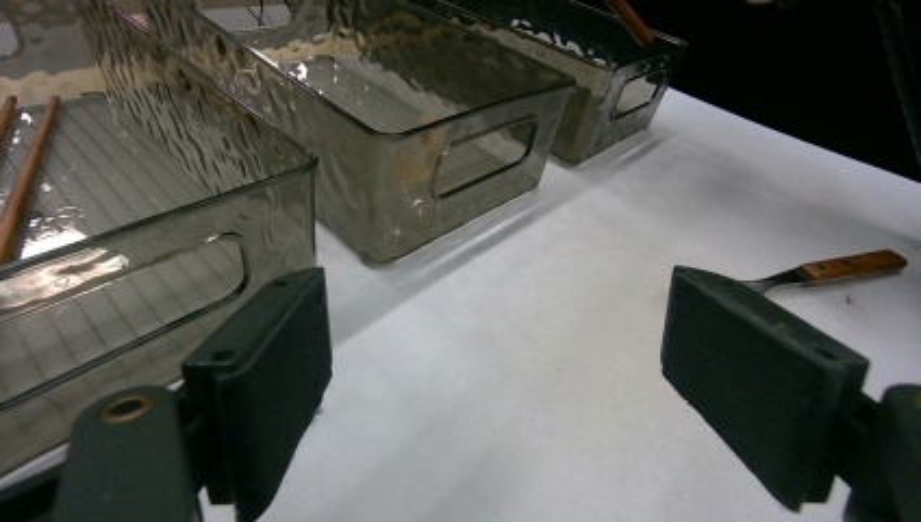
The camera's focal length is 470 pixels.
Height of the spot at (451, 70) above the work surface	46 mm
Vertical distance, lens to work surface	170 mm
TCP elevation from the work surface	92 mm
